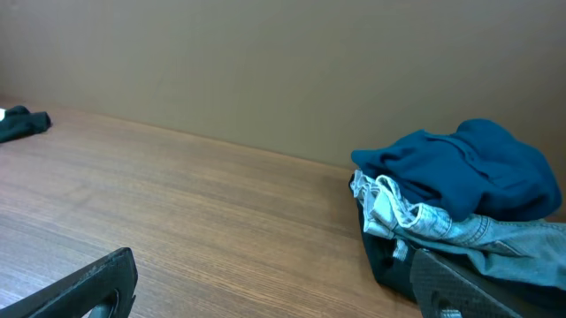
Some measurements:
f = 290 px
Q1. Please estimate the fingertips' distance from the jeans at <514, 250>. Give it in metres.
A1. approximately 0.365 meters

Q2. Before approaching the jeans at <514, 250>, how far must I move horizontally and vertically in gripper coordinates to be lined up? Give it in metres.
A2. right 0.270 meters, down 0.162 meters

